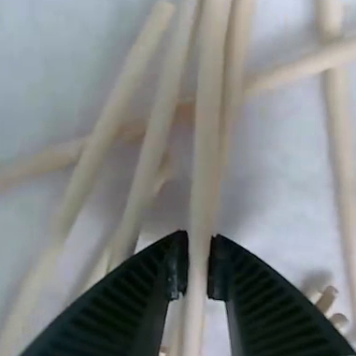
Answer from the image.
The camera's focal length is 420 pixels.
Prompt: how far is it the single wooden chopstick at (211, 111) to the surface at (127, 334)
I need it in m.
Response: It's about 0.062 metres.

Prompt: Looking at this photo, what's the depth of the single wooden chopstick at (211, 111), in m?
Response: The camera is 0.117 metres from the single wooden chopstick at (211, 111).

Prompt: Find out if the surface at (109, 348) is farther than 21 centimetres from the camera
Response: Nope

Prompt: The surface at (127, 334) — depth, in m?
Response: I'd say 0.092 metres.

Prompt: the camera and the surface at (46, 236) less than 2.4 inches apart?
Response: Nope

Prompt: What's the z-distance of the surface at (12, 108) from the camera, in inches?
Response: The camera is 4.8 inches from the surface at (12, 108).

